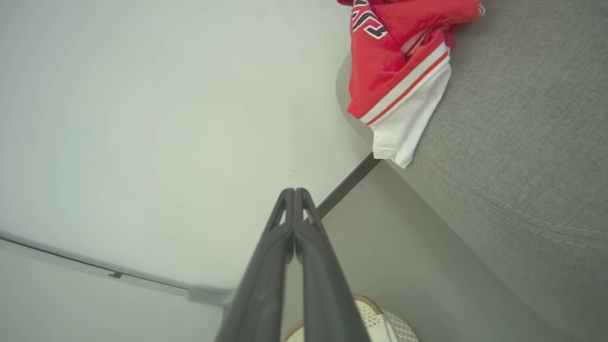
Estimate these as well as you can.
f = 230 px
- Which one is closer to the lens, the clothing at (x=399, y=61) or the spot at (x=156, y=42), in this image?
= clothing at (x=399, y=61)
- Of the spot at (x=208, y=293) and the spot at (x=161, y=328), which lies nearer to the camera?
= spot at (x=161, y=328)
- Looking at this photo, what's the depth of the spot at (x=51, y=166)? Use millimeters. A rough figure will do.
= 565
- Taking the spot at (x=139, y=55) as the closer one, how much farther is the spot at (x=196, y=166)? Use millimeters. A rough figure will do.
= 176
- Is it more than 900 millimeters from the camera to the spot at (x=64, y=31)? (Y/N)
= N
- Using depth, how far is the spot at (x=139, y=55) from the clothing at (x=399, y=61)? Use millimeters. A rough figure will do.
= 523
